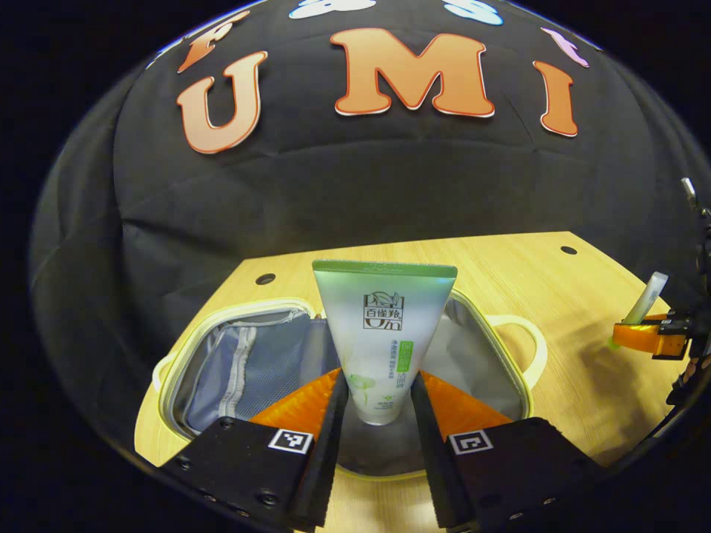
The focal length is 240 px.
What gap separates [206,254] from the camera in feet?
2.128

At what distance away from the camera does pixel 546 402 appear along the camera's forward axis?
17.3cm

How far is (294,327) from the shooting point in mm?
338

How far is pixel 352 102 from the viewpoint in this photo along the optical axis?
0.394 m

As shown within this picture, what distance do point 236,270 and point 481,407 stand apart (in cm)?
70.8

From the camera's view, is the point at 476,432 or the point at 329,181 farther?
the point at 329,181

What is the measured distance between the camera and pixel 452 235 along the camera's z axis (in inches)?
23.77

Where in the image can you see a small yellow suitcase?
(509,348)

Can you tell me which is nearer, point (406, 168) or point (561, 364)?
point (561, 364)

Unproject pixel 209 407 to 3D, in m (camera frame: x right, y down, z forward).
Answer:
(-0.206, 0.211, 0.214)

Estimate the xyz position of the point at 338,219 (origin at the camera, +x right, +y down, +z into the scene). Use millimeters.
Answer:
(-47, -138, 597)

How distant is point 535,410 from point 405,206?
1.810 ft

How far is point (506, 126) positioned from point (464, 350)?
0.573 m

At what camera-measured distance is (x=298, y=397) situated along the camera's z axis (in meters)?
0.104

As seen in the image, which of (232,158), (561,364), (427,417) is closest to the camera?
(427,417)

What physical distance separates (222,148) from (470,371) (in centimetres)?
74.0

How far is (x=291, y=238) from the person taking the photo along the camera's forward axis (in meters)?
0.645

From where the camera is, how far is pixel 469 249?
555mm
